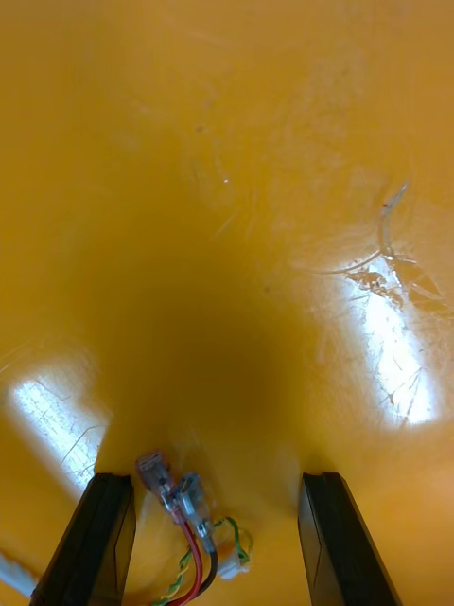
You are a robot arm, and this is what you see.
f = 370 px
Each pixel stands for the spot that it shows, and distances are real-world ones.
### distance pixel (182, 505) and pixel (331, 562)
roughly 3.9 cm

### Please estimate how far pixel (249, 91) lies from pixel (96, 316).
roughly 5.3 cm

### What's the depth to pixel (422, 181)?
roughly 7.2 cm

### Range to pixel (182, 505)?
roughly 9.5 cm

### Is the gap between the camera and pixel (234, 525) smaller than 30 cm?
yes

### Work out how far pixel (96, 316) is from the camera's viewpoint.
roughly 8.0 cm

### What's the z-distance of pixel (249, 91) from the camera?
roughly 6.6 cm

